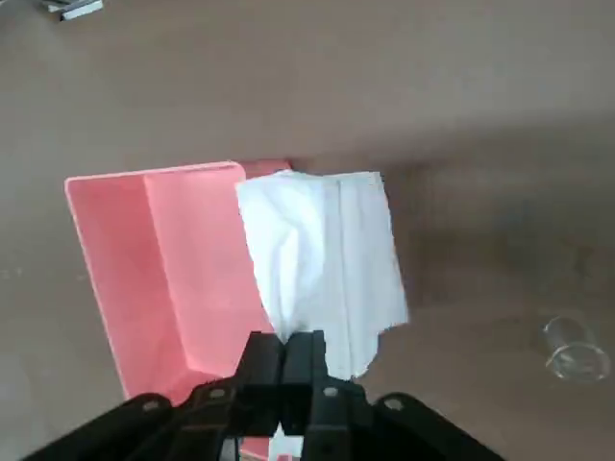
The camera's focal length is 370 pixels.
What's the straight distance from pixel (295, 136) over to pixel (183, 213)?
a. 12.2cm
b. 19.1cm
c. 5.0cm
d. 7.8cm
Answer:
b.
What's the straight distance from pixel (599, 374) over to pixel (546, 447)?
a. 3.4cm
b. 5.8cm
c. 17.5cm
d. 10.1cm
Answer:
d.
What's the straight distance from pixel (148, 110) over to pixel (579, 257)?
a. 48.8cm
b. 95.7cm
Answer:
a.
